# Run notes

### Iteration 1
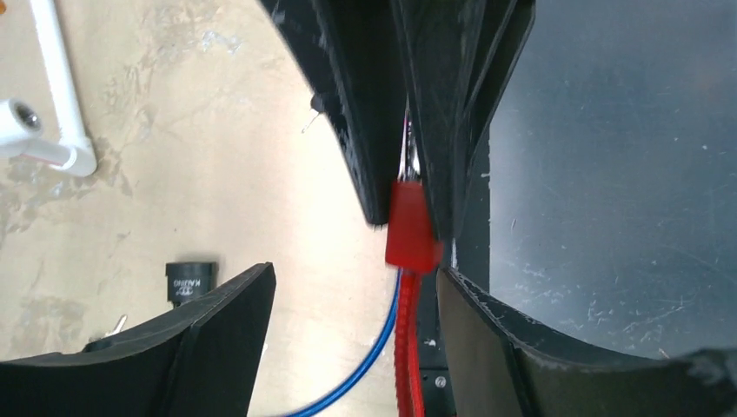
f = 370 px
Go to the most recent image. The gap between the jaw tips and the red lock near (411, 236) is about 0.036 m.

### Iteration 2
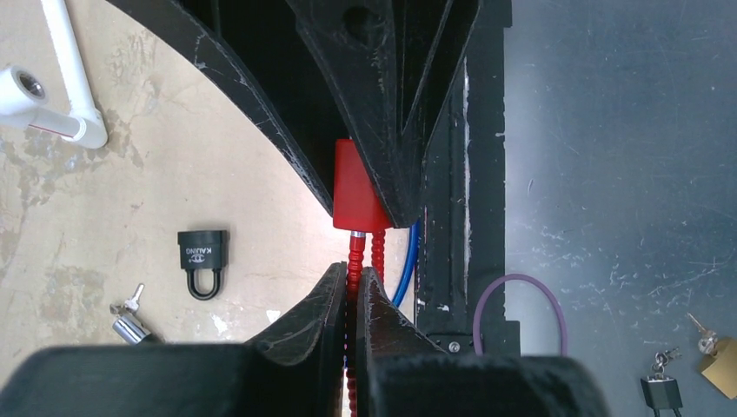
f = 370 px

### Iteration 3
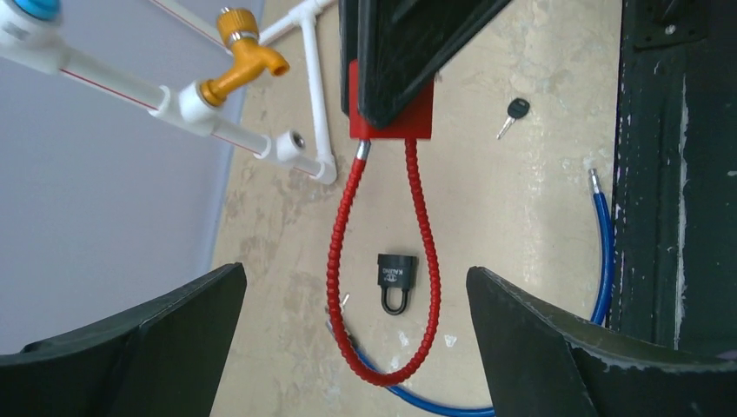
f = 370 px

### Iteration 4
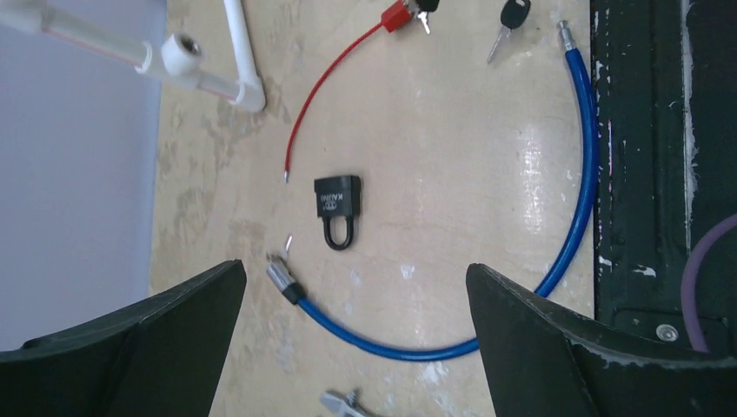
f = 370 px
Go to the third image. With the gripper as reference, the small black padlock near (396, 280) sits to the right.
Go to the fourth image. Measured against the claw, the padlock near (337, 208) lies left.
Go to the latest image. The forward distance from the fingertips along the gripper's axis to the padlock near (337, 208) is 0.213 m.
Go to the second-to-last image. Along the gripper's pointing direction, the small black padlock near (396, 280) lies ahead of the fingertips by 0.204 m.
